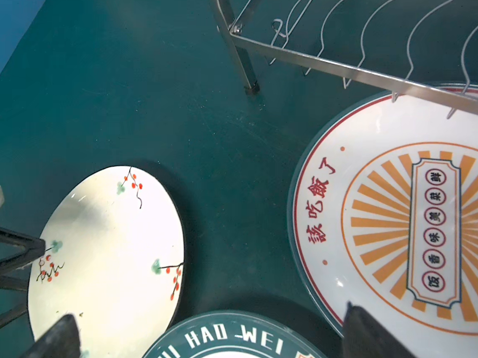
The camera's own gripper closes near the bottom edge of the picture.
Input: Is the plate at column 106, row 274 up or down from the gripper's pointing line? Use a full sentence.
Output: In the tool frame, pointing straight at the plate at column 106, row 274 requires the gripper to move down.
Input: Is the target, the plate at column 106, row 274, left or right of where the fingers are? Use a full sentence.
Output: With respect to the fingers, the plate at column 106, row 274 is located on the left.
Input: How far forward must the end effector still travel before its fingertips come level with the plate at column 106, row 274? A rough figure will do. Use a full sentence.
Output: In the gripper's forward direction, the gap from the tips to the plate at column 106, row 274 measures 16 cm.
